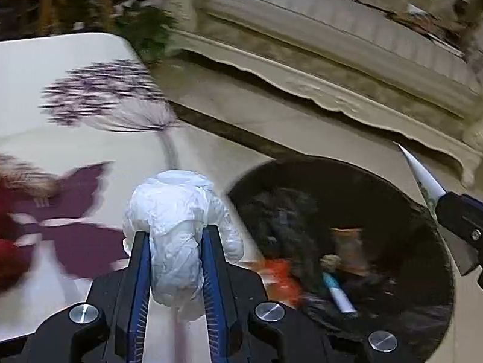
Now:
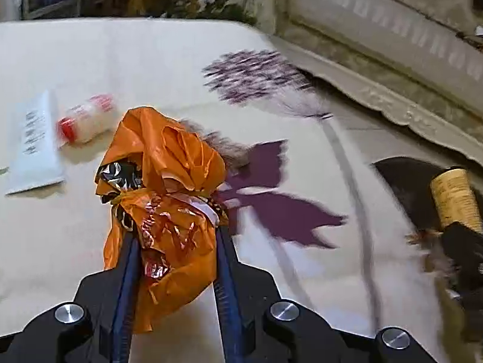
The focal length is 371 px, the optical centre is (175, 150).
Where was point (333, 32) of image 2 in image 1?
[253, 25]
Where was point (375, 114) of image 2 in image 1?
[305, 102]
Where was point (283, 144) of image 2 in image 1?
[105, 166]
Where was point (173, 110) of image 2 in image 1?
[1, 139]
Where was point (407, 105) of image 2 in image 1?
[336, 90]
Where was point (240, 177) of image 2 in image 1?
[48, 208]
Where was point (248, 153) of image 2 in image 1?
[62, 180]
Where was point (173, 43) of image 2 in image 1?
[24, 65]
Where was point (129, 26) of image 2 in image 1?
out of view
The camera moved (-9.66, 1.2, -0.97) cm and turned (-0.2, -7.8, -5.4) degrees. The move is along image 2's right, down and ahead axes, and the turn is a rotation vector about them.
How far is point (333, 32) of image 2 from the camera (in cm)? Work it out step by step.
Match in image 1: (253, 25)
Lens distortion: too large to triangulate
Depth ≈ 139.8 cm
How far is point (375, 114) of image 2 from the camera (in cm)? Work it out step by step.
Match in image 1: (305, 102)
Lens distortion: too large to triangulate
Depth ≈ 153.9 cm
